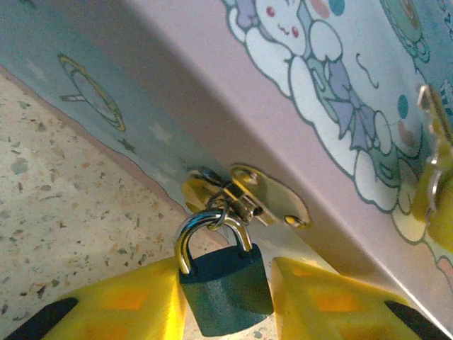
1. Turn this picture upside down. Is the padlock then on the left or right of the key at pixel column 429, row 105?
Right.
2. When shrinking the frame from the left edge only, which survives the crop longest, the padlock or the key at pixel column 429, row 105?
The key.
3. If the cartoon-printed tin box at pixel column 333, row 85 were pushed to the right in the image, would it end up nearer the photo's centre?
No.
4. For the padlock and the key at pixel column 429, row 105 to be equally far from the camera by moving only the padlock, should the padlock go toward the camera or away from the camera?
Toward the camera.
5. If the two objects were slid sideways until they lined up along the camera's line of sight, which would be blocked from view, the padlock or the key at pixel column 429, row 105?
The padlock.
